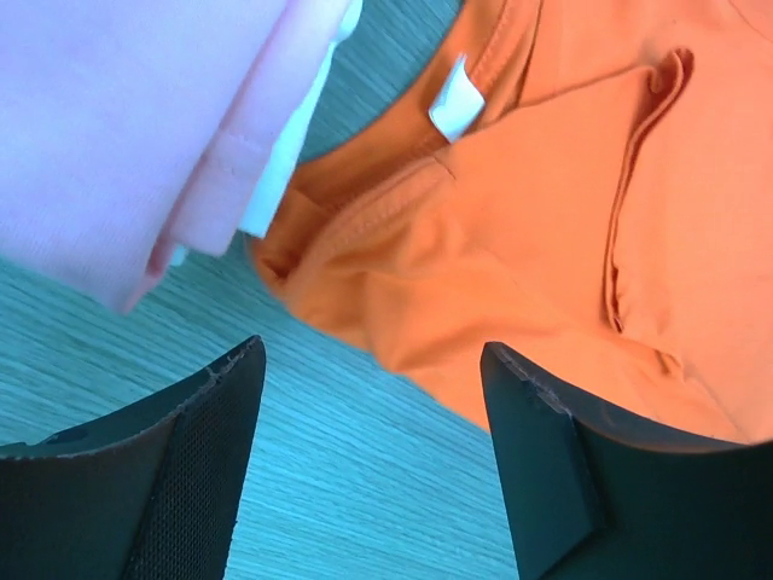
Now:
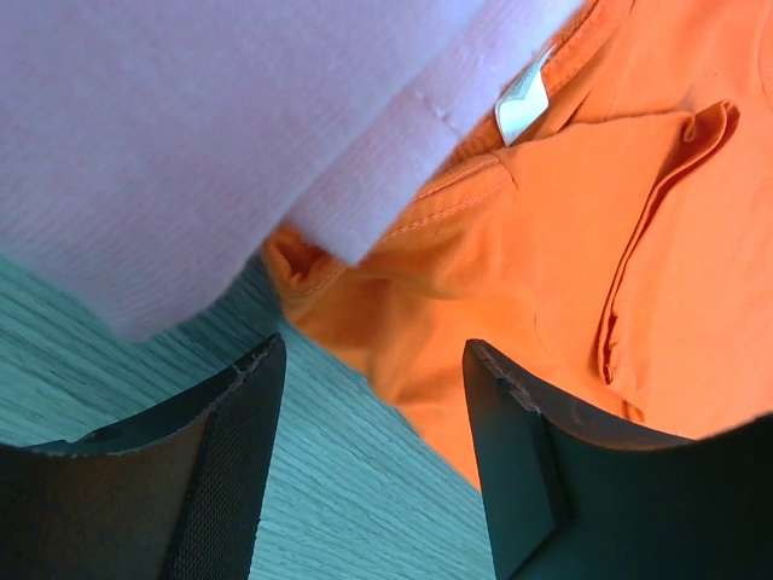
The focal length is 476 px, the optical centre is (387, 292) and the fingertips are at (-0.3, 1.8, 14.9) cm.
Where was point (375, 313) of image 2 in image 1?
[360, 299]
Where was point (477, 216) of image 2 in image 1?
[418, 209]
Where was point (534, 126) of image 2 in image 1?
[475, 121]
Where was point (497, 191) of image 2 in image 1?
[434, 185]
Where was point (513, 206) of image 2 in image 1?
[457, 193]
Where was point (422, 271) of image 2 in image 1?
[387, 260]
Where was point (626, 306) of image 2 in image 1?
[629, 256]
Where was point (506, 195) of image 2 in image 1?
[445, 186]
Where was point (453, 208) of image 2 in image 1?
[397, 207]
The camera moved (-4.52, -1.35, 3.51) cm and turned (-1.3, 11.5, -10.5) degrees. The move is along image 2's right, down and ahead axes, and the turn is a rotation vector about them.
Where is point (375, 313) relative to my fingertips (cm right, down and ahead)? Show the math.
In image 1: (360, 299)
Lens distortion: small
Corrected for the turn = (360, 299) rotated by (1.3, -11.5, 10.5) degrees = (262, 274)
Parallax in x = 262 − 375 = -113 px
Pixels from centre = 262 − 387 = -125 px
Depth = (focal length × move right − pixels from centre × move ahead) ÷ parallax = (476 × (-4.52) − (-125) × 3.51) ÷ (-113) = (-2151.52 − (-438.75)) ÷ (-113) = -1712.77 ÷ (-113) = 15.2 cm
Right of the camera = (x − centre x) × depth ÷ focal length = (375 − 387) × 15.2 ÷ 476 = -0.4 cm
Down from the camera = (y − centre y) × depth ÷ focal length = (313 − 292) × 15.2 ÷ 476 = 0.7 cm
From the fingertips = (right, down, depth) − fingertips = (-0.4, 0.7, 15.2) − (-0.3, 1.8, 14.9) = (-0.1, -1.1, 0.3) cm
Between the fingers? maybe
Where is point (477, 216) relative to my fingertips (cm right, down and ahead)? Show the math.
In image 1: (418, 209)
Lens distortion: small
Corrected for the turn = (418, 209) rotated by (1.3, -11.5, 10.5) degrees = (338, 196)
Parallax in x = 338 − 477 = -139 px
Pixels from centre = 338 − 387 = -49 px
Depth = (focal length × move right − pixels from centre × move ahead) ÷ parallax = (476 × (-4.52) − (-49) × 3.51) ÷ (-139) = (-2151.52 − (-171.99)) ÷ (-139) = -1979.53 ÷ (-139) = 14.2 cm
Right of the camera = (x − centre x) × depth ÷ focal length = (477 − 387) × 14.2 ÷ 476 = 2.7 cm
Down from the camera = (y − centre y) × depth ÷ focal length = (216 − 292) × 14.2 ÷ 476 = -2.3 cm
From the fingertips = (right, down, depth) − fingertips = (2.7, -2.3, 14.2) − (-0.3, 1.8, 14.9) = (3.0, -4.1, -0.7) cm
Between the fingers? no
